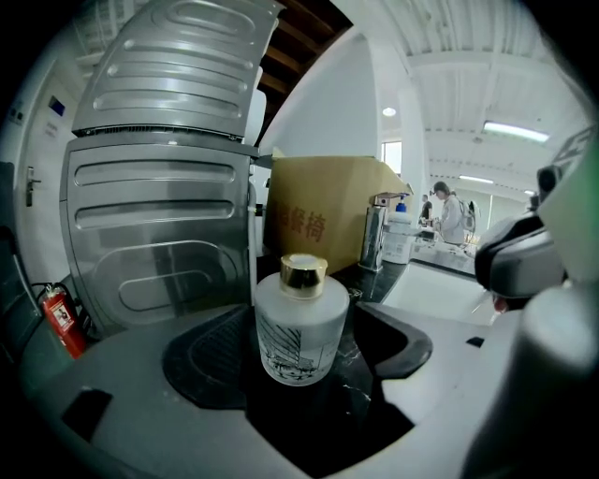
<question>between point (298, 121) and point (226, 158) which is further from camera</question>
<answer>Point (298, 121).</answer>
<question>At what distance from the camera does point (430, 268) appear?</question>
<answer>36.4 cm.</answer>
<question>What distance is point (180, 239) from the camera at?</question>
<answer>27.4 cm.</answer>
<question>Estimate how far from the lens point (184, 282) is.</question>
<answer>29.4 cm.</answer>
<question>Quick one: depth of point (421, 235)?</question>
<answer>22.0 cm.</answer>
